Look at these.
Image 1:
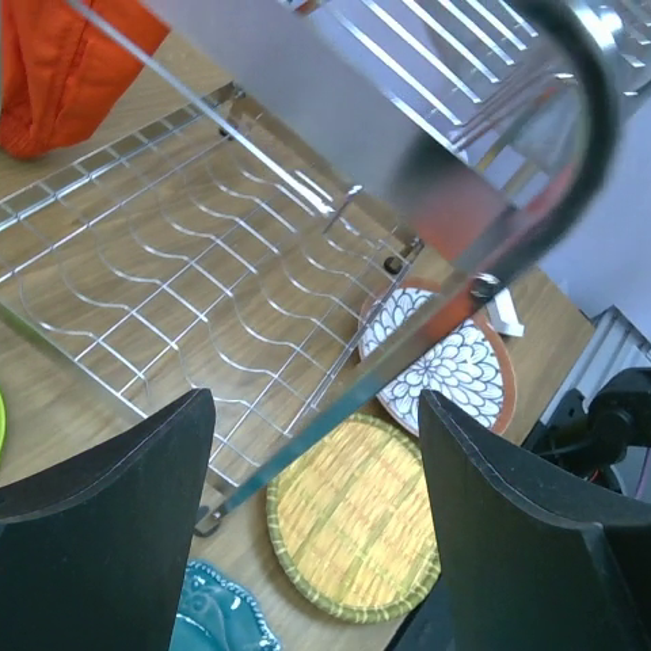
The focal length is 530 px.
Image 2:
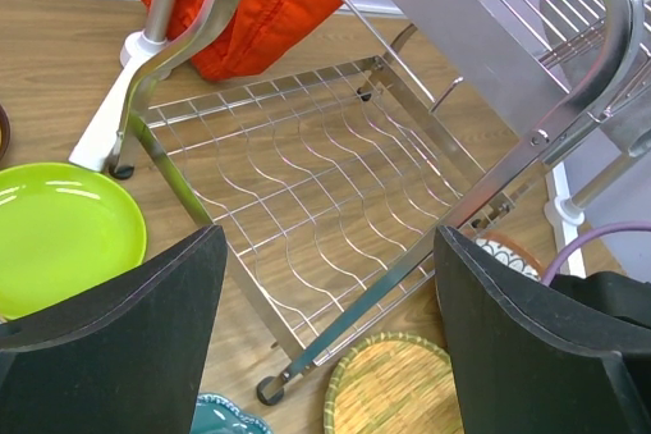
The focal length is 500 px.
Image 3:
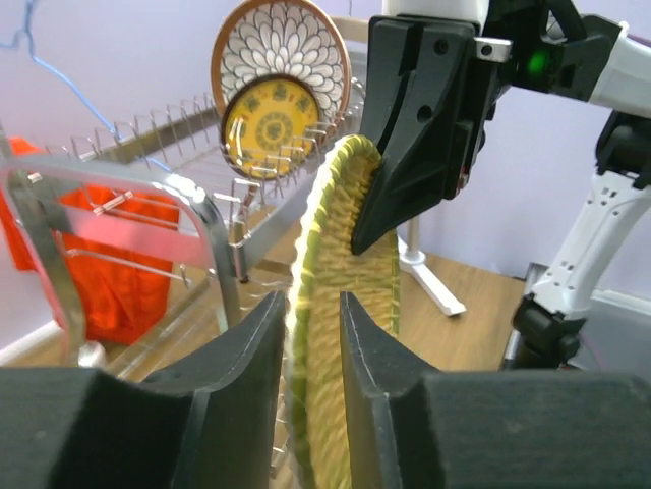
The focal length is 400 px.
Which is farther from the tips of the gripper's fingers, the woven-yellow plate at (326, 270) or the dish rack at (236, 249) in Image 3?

The dish rack.

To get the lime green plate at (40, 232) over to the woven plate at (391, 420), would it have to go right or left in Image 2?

Right.

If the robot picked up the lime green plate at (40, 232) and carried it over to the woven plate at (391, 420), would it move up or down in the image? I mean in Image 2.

Down.

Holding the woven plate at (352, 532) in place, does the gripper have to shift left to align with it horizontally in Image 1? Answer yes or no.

No.

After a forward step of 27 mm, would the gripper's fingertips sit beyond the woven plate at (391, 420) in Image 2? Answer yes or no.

No.

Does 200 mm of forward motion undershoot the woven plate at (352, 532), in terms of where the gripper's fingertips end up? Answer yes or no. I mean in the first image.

No.

